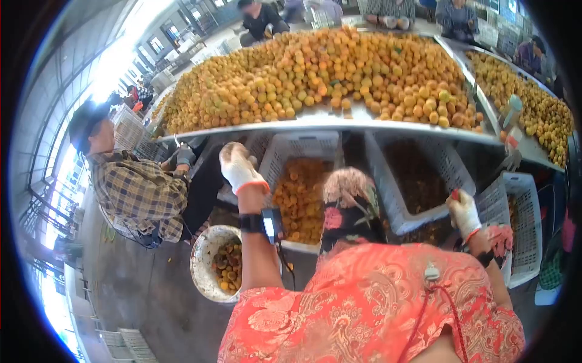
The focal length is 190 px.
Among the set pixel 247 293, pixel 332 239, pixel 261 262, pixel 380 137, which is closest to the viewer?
pixel 247 293

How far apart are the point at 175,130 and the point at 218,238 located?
0.831 metres

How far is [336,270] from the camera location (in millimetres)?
267

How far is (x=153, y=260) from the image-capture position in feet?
3.822

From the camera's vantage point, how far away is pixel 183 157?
727mm

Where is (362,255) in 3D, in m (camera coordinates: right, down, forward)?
(0.108, 0.126, 0.275)

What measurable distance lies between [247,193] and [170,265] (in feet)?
4.521

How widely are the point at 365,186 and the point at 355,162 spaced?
0.719m

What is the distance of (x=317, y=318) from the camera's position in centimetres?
17.4

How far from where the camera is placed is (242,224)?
340mm

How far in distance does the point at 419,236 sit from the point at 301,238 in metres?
0.583

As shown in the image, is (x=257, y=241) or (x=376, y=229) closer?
(x=257, y=241)

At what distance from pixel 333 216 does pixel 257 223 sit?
8.23 inches

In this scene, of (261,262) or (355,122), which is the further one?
(355,122)

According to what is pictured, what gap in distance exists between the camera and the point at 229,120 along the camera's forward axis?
0.851 m

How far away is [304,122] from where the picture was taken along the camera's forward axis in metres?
0.752

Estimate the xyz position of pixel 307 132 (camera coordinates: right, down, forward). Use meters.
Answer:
(0.047, -0.217, 0.850)

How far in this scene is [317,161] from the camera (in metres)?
1.042

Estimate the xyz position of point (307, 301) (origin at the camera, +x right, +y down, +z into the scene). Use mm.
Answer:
(14, 168, 213)

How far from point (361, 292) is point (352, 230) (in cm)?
23.7

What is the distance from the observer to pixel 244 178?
344 mm

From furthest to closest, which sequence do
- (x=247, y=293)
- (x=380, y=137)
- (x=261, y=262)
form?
(x=380, y=137) → (x=261, y=262) → (x=247, y=293)
